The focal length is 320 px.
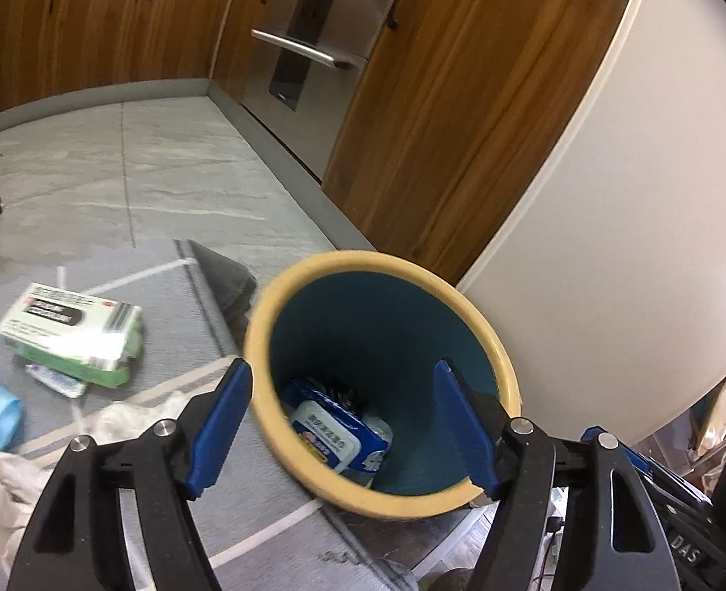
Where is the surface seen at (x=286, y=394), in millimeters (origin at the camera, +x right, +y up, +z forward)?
(-96, -126, 383)

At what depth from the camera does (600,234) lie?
24.3 cm

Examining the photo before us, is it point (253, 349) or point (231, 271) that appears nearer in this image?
point (253, 349)

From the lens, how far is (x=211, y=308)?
0.839ft

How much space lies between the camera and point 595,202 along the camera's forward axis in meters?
0.238

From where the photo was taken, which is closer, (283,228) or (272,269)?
(272,269)

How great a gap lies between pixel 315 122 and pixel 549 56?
54.3 centimetres

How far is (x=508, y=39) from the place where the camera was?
12.21 inches

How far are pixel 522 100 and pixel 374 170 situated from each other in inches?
12.50

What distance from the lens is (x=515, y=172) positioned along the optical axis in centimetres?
38.7

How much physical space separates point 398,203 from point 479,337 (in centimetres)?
32.0

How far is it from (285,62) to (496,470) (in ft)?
3.171

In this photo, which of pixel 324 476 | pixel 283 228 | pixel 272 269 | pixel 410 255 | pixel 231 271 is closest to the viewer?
pixel 324 476

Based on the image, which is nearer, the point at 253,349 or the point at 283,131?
the point at 253,349

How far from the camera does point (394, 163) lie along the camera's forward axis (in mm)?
542

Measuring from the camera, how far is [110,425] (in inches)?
5.82

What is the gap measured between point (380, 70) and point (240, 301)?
0.485m

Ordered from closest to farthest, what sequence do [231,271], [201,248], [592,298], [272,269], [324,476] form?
[324,476]
[592,298]
[201,248]
[231,271]
[272,269]

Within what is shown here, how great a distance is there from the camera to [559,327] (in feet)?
0.979

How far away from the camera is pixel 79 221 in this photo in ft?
1.622

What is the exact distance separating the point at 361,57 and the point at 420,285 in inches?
19.66

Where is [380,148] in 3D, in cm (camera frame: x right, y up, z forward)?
(3.6, 27.5, 55.3)

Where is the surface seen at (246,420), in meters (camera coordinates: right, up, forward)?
(-0.083, -0.091, 0.207)
